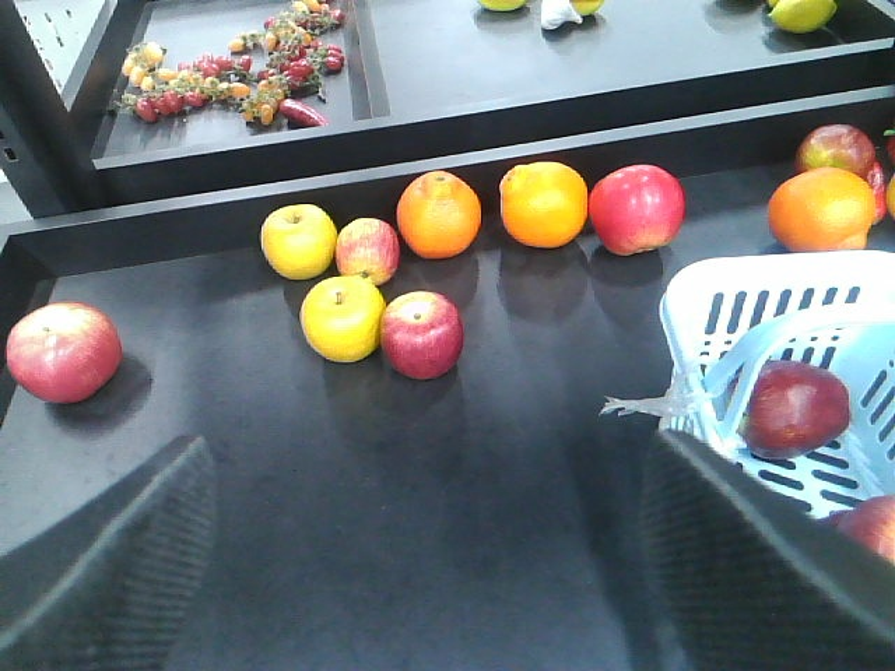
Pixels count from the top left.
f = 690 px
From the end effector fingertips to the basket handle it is 12.8 inches.
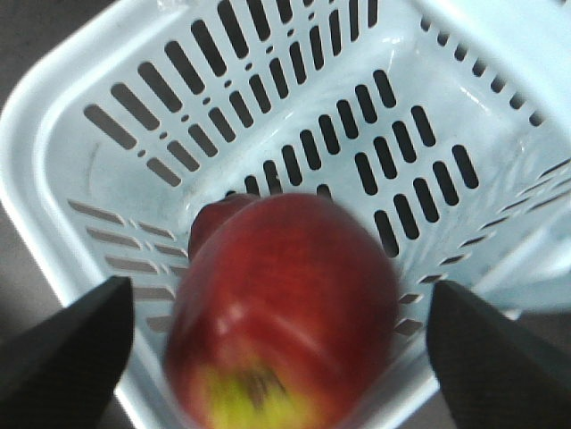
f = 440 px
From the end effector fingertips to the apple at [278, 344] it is 0.4 inches.
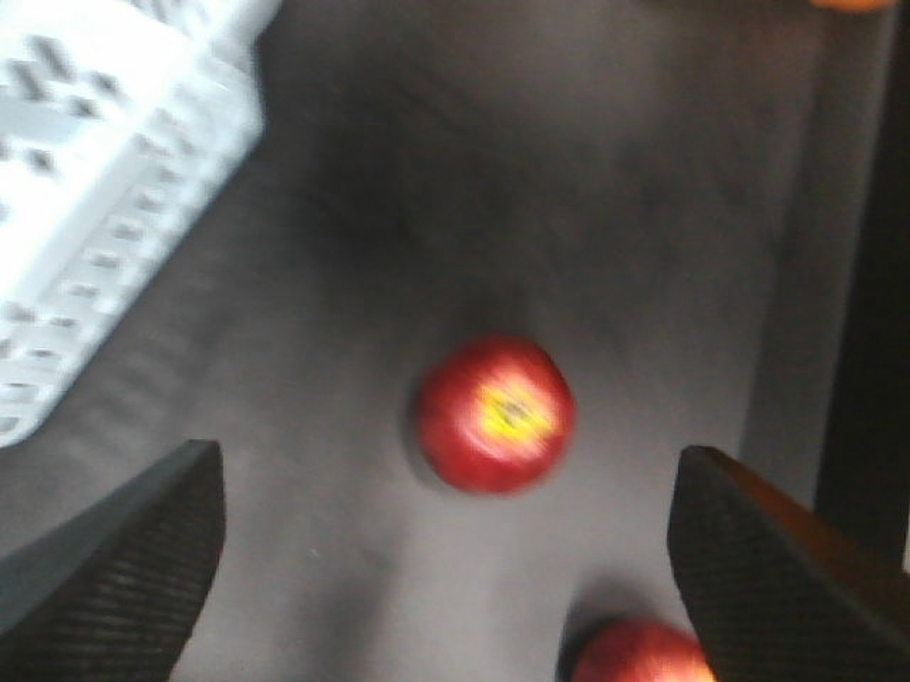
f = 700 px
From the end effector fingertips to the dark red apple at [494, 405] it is 7.3 inches.
